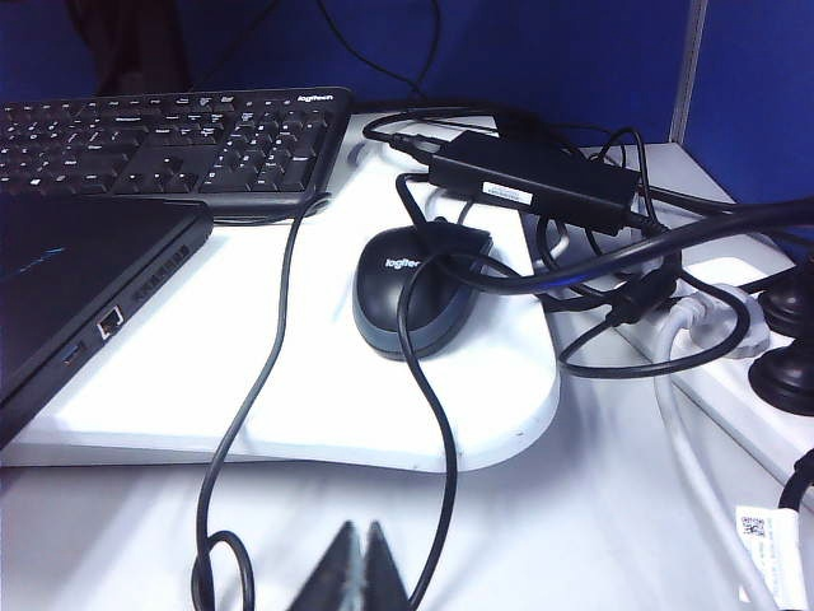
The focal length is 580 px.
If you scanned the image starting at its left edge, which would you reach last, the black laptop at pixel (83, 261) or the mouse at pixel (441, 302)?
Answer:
the mouse
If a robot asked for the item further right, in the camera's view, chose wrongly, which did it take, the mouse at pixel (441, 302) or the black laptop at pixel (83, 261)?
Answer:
the black laptop
